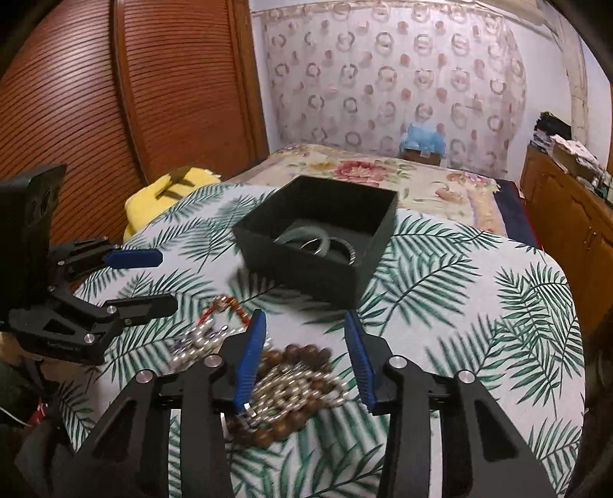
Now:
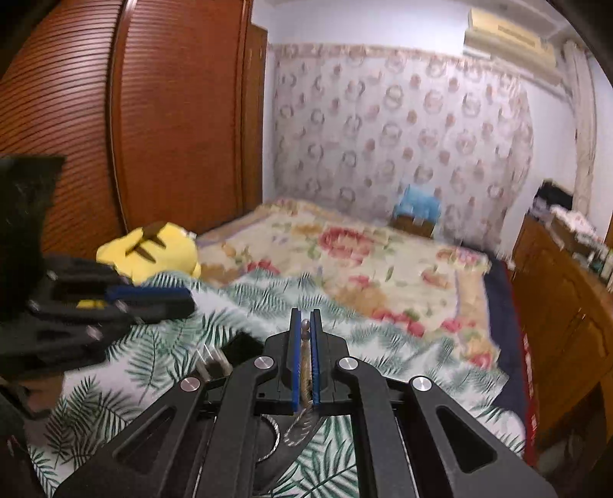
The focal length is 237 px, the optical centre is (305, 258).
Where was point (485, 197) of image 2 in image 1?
[486, 130]
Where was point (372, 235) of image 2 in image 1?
[383, 164]
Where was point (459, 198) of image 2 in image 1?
[461, 132]
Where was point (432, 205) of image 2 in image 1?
[436, 140]
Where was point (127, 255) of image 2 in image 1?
[157, 199]
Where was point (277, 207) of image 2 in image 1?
[289, 151]
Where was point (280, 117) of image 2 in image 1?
[276, 76]
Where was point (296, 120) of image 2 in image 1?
[292, 76]
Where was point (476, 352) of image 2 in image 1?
hidden
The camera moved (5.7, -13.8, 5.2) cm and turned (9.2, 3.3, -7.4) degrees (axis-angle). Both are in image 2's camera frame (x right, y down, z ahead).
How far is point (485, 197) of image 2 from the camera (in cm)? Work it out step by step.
In image 1: (486, 130)
Lens distortion: too large to triangulate
Estimated depth ~ 142.4 cm
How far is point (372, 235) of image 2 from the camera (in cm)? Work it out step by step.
In image 1: (383, 164)
Lens distortion: too large to triangulate
Estimated depth ~ 119.5 cm
